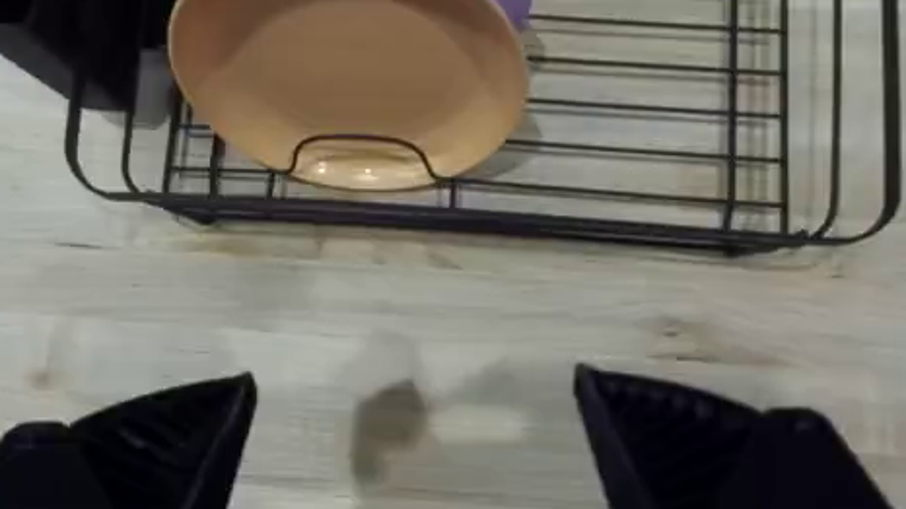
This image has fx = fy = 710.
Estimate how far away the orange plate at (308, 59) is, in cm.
35.5
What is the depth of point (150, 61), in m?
0.429
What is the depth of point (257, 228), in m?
0.433
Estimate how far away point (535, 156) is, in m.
0.430
